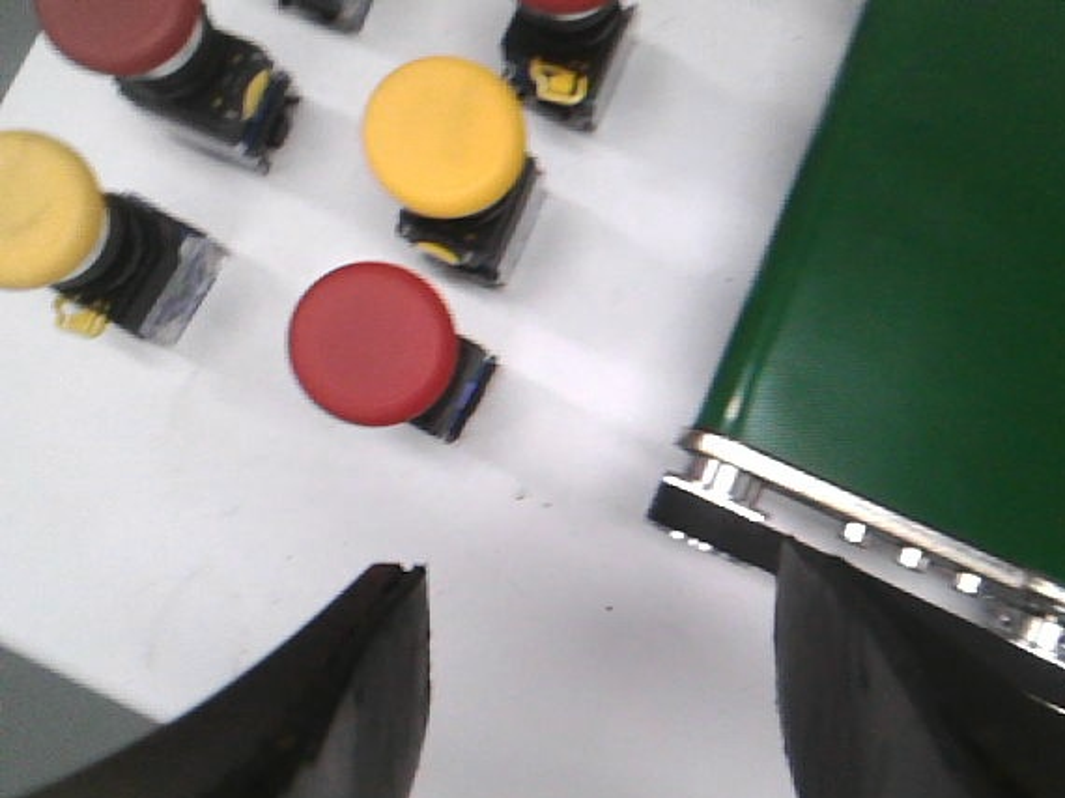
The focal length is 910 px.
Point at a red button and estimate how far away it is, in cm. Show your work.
Location: (374, 344)
Opposite edges: (288, 343), (458, 343)
Span in the image = 458 − 288 = 170 px
Actual span ≈ 3.8 cm
Depth = focal length × actual span / span in the image = 910 × 3.8 / 170 = 20.3 cm
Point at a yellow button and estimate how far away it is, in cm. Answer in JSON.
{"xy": [443, 137], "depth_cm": 21.3}
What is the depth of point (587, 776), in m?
0.271
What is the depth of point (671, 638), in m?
0.275
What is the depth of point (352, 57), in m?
0.292
